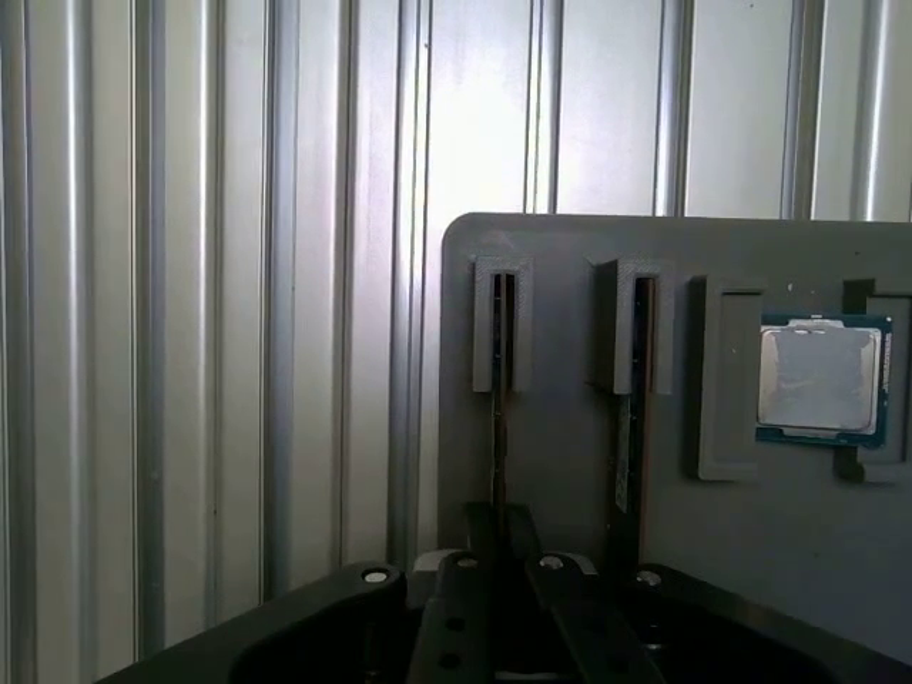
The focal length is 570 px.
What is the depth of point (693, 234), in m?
0.161
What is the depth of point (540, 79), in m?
0.166
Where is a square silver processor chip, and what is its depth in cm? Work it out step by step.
Location: (818, 364)
Opposite edges: (818, 437), (822, 318)
Apparent size = √((822 - 818)² + (437 - 318)²) = 119 px
True size ≈ 3.3 cm
Depth = focal length × true size / apparent size = 570 × 3.3 / 119 = 15.8 cm
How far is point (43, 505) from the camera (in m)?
0.170
